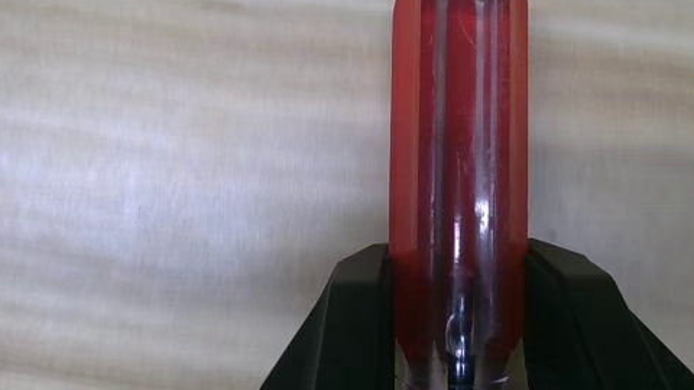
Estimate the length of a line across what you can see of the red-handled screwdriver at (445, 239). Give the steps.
Actual span ≈ 2.2 cm
Edges: (390, 239), (527, 241)
Span in the image = √((527 − 390)² + (241 − 239)²) = 137 px
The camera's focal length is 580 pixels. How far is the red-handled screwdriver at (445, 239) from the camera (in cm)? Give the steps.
Distance from the camera = focal length × actual span / span in the image = 580 × 2.2 / 137 = 9.3 cm
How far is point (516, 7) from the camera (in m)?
0.095
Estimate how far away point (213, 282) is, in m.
0.111
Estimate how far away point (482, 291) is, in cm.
8.9
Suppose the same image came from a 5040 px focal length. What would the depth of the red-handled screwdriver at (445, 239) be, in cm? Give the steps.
Distance from the camera = focal length × actual span / span in the image = 5040 × 2.2 / 137 = 80.9 cm
